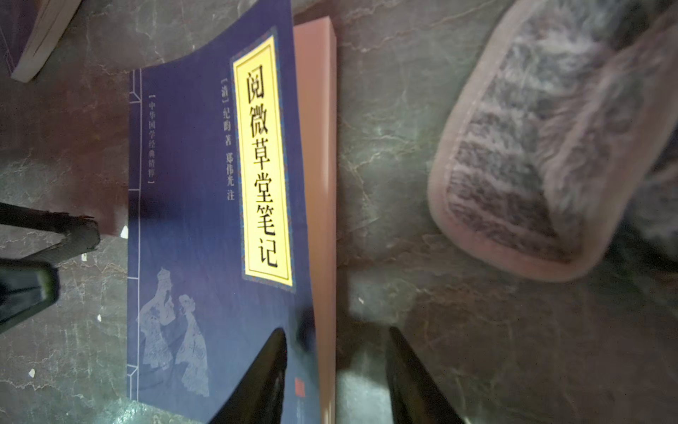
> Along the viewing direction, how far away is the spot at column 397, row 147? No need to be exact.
4 inches
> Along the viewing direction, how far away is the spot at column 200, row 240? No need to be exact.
5 inches
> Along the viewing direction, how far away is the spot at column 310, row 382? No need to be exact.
4 inches
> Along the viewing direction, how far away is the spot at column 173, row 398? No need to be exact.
5 inches
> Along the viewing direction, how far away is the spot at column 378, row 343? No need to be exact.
4 inches
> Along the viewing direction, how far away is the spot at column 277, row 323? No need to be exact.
4 inches
